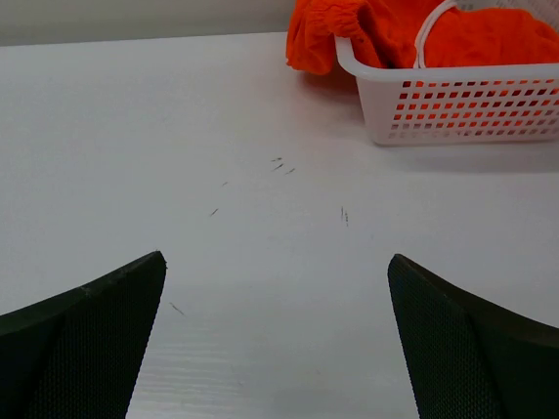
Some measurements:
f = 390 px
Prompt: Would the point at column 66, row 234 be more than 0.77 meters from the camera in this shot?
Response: No

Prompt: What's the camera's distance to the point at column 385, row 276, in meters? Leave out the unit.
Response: 0.290

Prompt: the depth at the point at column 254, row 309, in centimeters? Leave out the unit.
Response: 28.4

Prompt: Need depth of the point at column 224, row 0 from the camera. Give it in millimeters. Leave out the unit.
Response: 594

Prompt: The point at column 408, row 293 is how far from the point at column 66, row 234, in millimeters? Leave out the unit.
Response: 318

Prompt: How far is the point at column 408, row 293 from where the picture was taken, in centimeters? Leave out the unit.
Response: 12.8

